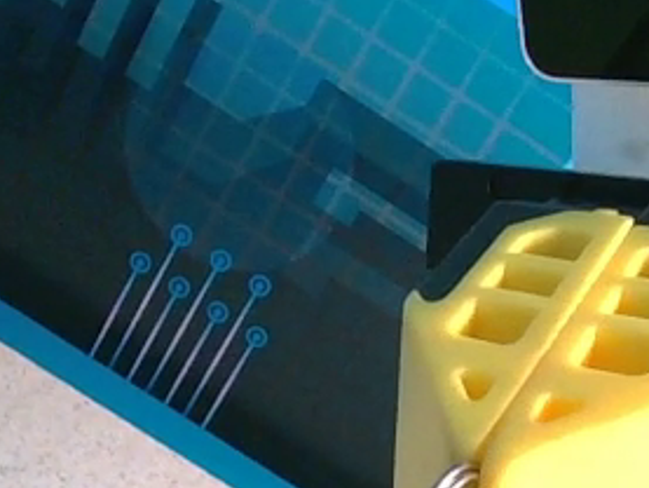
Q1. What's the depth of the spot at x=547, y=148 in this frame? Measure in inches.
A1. That's 25.9 inches.

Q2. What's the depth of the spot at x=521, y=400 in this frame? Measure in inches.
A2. That's 4.3 inches.

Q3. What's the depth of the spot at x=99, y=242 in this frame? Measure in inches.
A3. That's 30.2 inches.

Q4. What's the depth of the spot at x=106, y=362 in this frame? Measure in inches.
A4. That's 31.1 inches.

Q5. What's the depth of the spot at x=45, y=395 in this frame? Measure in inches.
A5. That's 27.6 inches.

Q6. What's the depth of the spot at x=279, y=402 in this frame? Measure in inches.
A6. That's 29.8 inches.

